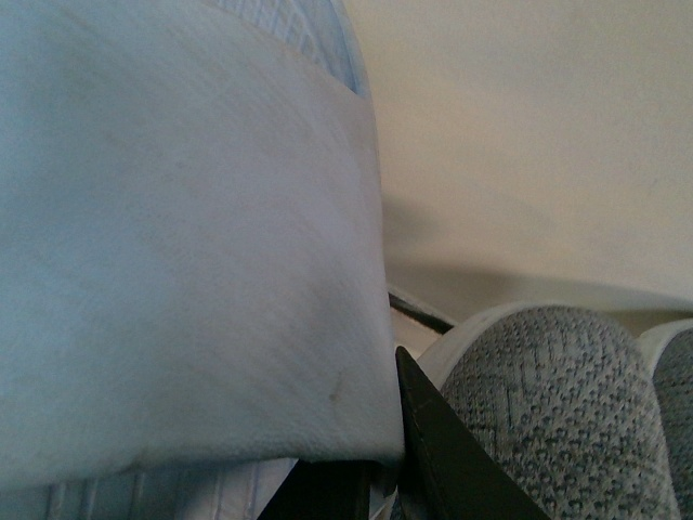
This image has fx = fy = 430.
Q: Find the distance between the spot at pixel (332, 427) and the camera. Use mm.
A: about 66 mm
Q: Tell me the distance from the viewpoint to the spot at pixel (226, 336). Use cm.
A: about 6.1 cm
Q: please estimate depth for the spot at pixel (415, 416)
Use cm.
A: about 7.2 cm
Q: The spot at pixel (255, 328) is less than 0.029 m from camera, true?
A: no
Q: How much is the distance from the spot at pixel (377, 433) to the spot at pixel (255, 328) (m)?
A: about 0.026 m
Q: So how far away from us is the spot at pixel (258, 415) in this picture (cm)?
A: about 6.1 cm
